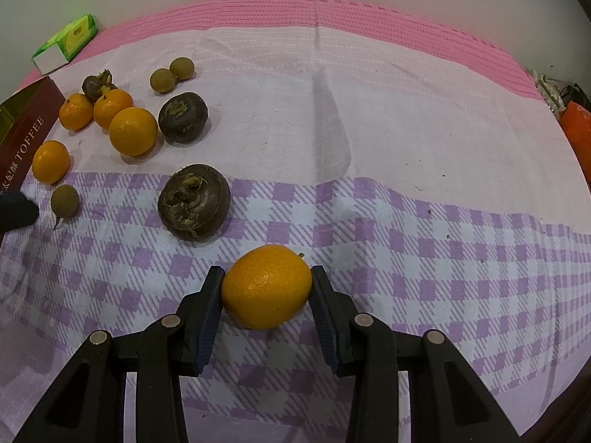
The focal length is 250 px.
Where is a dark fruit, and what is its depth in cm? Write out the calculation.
Pixel: (196, 198)
Edge pixels: (174, 235), (215, 169)
Span in the image = sqrt((215 - 174)^2 + (235 - 169)^2) = 78 px
Actual span: about 4.1 cm
Distance from the camera = focal length * actual span / span in the image = 250 * 4.1 / 78 = 13.1 cm
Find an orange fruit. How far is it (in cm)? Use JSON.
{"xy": [114, 101], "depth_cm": 16.8}
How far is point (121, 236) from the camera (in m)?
0.14
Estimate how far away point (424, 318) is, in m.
0.11
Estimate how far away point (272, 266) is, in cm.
9.9
